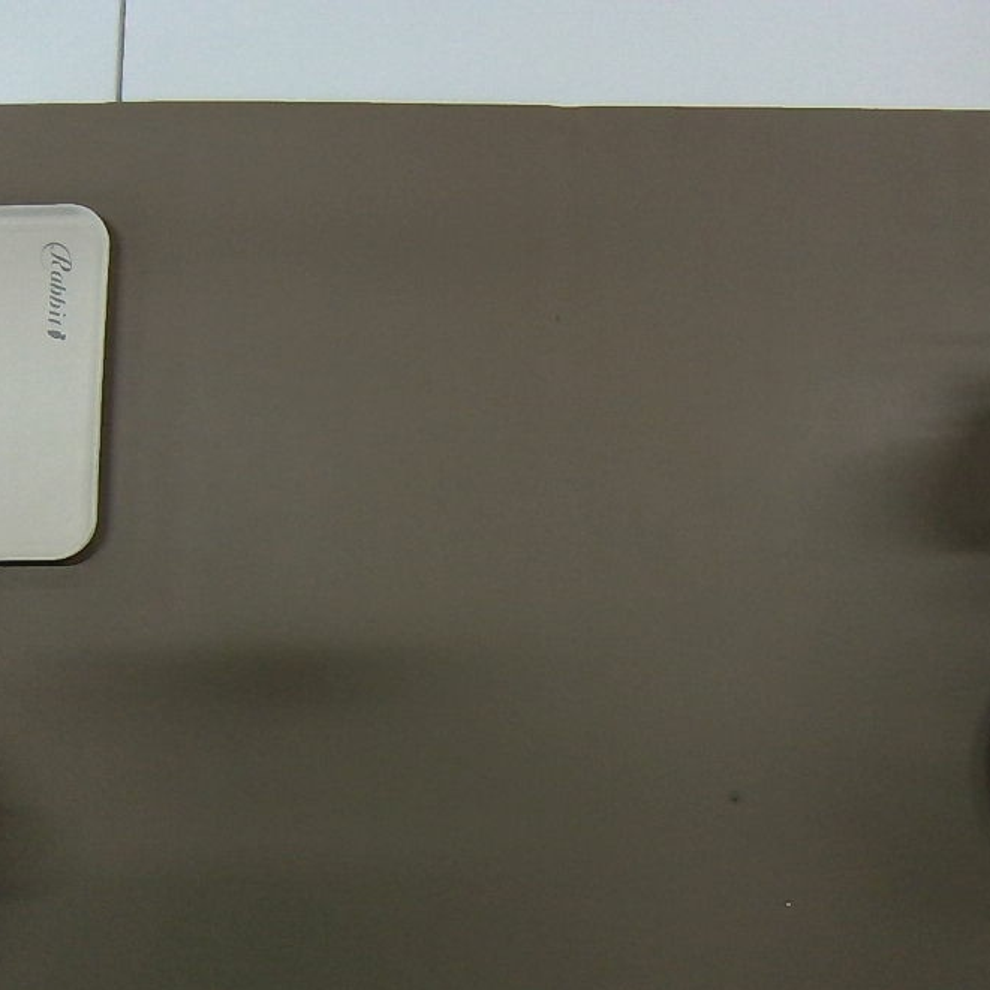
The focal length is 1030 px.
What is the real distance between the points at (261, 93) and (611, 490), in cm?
46.7
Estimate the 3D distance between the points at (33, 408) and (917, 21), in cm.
84.2
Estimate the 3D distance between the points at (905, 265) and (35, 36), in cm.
79.5
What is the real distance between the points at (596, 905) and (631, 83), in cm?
70.5
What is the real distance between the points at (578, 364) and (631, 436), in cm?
7.6
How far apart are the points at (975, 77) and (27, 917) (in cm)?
106.5
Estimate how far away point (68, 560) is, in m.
0.848
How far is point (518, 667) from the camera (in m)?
0.847
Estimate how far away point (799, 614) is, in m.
0.849
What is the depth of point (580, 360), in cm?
87.7
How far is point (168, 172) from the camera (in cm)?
89.0
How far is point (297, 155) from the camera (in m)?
0.892
